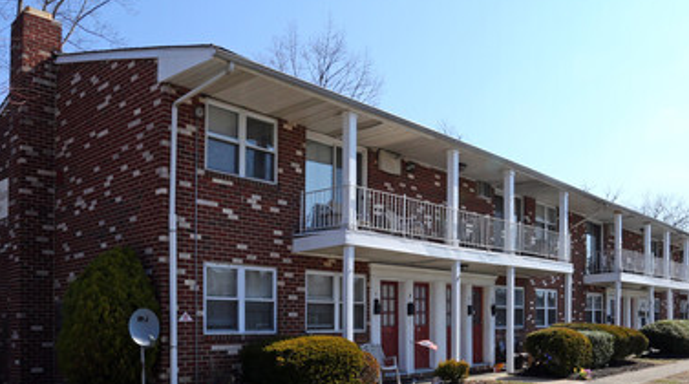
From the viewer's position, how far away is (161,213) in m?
11.7

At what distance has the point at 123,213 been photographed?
12.5 m

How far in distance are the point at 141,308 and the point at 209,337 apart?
131 cm

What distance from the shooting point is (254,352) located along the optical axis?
38.0 ft

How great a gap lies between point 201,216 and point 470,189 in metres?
9.84

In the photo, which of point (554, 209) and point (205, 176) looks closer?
point (205, 176)

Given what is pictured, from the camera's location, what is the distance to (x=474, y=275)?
59.9ft

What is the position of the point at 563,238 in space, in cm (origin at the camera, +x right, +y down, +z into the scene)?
(643, 136, 2013)

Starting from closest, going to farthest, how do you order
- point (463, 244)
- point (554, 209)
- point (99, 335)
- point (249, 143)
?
point (99, 335) < point (249, 143) < point (463, 244) < point (554, 209)

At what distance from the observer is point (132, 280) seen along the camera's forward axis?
37.0ft

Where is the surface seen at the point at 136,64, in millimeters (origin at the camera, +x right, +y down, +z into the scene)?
(-3634, -2206, 12714)

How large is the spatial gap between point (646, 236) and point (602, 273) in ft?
9.88

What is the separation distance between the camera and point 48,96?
14.9 meters

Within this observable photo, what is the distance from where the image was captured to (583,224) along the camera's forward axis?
25.7 metres

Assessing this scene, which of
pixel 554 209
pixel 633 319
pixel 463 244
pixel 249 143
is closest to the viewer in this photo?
pixel 249 143

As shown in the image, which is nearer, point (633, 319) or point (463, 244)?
point (463, 244)

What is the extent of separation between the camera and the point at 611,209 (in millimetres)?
24051

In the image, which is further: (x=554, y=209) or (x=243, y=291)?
(x=554, y=209)

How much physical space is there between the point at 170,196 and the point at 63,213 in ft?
12.9

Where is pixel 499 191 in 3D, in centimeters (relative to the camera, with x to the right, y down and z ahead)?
(472, -2, 2104)

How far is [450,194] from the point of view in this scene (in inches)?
612

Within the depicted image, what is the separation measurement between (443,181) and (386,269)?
4.06 meters

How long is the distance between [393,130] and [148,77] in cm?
504
